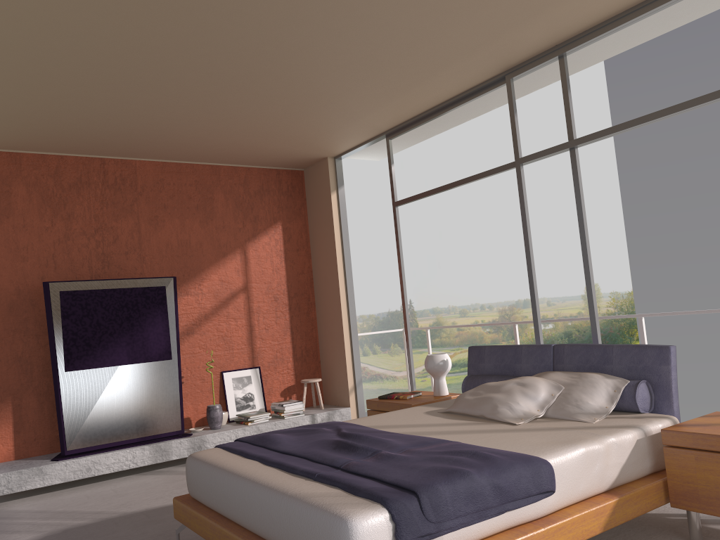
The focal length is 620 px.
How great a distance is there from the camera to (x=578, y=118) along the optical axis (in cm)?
2377

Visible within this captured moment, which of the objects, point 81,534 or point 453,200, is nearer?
point 81,534

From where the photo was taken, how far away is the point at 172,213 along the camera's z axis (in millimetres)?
6745

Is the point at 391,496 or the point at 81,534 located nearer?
the point at 391,496

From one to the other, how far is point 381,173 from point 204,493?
21621 mm

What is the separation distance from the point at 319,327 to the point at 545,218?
58.9 feet

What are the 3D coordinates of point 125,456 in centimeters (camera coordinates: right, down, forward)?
(-213, 169, 565)

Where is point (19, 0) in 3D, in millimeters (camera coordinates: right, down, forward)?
(-1859, -1472, 3403)

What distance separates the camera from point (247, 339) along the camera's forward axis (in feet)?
23.2

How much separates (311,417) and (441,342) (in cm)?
1738

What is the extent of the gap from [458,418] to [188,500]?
1.72 meters

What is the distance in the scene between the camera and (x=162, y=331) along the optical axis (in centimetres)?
611

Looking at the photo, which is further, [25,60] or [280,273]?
[280,273]

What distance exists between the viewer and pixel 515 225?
2373 cm

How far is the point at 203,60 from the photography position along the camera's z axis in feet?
14.3

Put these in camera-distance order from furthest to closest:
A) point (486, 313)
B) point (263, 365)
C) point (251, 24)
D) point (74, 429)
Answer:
point (486, 313), point (263, 365), point (74, 429), point (251, 24)

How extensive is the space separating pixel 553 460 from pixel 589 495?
12.0 inches

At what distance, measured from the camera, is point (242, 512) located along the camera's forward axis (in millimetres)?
2944

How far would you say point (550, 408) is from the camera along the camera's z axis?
12.2 ft

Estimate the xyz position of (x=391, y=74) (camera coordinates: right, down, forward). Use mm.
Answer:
(248, -1551, 4940)

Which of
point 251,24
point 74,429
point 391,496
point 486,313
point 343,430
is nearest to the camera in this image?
point 391,496

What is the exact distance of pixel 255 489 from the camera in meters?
2.84

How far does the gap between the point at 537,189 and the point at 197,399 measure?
19.6 meters
